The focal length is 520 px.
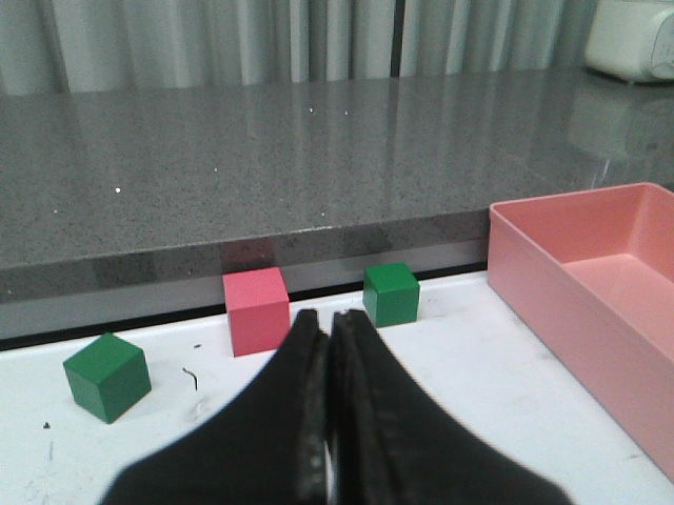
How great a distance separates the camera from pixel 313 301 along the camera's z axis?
60.0cm

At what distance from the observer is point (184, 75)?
1035 mm

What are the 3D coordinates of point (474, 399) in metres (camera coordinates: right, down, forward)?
(0.125, 0.156, 0.475)

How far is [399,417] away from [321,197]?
561mm

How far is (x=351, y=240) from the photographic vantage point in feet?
1.91

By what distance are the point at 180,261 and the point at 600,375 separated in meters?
0.41

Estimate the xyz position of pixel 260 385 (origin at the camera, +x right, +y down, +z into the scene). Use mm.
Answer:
(-13, 25, 84)

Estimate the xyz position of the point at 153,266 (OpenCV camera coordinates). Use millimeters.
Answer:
(-189, 38, 530)

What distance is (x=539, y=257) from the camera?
0.51 meters

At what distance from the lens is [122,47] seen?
3.327ft

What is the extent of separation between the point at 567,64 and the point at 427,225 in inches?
37.99

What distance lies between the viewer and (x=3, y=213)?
579 millimetres

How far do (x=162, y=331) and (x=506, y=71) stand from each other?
41.45 inches

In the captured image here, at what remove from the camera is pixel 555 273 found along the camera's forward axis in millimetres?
493

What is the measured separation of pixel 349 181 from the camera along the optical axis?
68.0 cm

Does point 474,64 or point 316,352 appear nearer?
point 316,352

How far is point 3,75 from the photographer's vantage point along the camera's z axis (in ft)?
3.13

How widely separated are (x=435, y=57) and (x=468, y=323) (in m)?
0.81

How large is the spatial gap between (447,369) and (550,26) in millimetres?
1027

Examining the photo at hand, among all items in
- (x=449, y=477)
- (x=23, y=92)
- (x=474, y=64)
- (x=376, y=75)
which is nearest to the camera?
(x=449, y=477)

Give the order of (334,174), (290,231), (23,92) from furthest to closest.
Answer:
(23,92), (334,174), (290,231)

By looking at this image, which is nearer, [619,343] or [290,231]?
[619,343]

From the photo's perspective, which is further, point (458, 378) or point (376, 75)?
point (376, 75)
